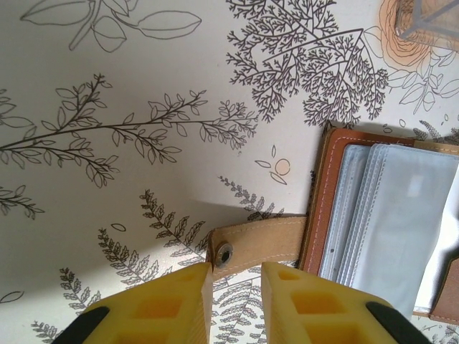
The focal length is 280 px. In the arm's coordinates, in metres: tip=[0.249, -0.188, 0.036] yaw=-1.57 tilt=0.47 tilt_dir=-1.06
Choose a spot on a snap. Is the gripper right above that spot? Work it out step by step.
Snap: pixel (224, 254)
Where the gripper would land: (215, 246)
Error right in the image ≈ 0.004 m
Error up in the image ≈ -0.005 m
Image right, in the arm's axes = (cos(yaw), sin(yaw)) = (cos(-1.57), sin(-1.57)) = (0.001, -1.000)
Image up, in the arm's axes = (-sin(yaw), cos(yaw)) = (1.000, 0.001)
Move = error right * image right + error up * image up = 0.004 * (0.001, -1.000) + (-0.005) * (1.000, 0.001) = (-0.005, -0.004) m
Goal = tip + move = (0.249, -0.188) + (-0.005, -0.004) = (0.244, -0.192) m
Length of the move = sqrt((-0.005)^2 + (-0.004)^2) = 0.006 m
Lined up (within 0.02 m)? 0.006 < 0.02, so yes
